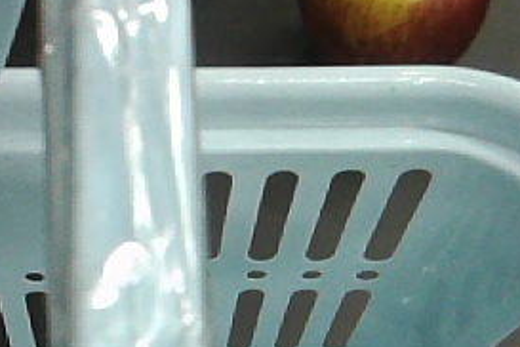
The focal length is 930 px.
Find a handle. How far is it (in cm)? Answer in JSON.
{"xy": [130, 252], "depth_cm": 8.7}
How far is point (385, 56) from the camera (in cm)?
35.6
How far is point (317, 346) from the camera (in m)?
0.322
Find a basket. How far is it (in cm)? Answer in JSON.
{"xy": [509, 100], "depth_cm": 21.8}
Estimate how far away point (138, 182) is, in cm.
8.9
